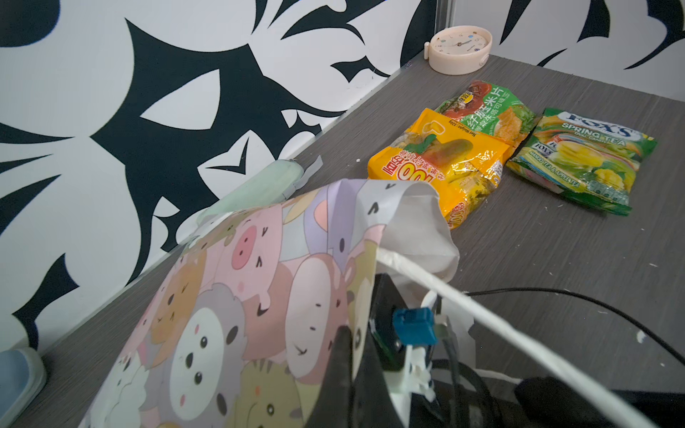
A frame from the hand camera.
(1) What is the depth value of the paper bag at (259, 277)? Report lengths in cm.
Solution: 14.5cm
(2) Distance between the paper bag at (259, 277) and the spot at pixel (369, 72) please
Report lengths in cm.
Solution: 51.7cm
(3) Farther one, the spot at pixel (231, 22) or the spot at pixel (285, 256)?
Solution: the spot at pixel (231, 22)
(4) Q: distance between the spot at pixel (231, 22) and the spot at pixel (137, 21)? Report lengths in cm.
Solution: 10.6cm
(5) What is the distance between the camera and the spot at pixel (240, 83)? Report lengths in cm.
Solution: 37.6cm
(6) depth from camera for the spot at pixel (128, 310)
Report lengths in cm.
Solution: 34.7cm
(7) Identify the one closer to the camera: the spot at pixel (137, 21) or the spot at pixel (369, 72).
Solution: the spot at pixel (137, 21)
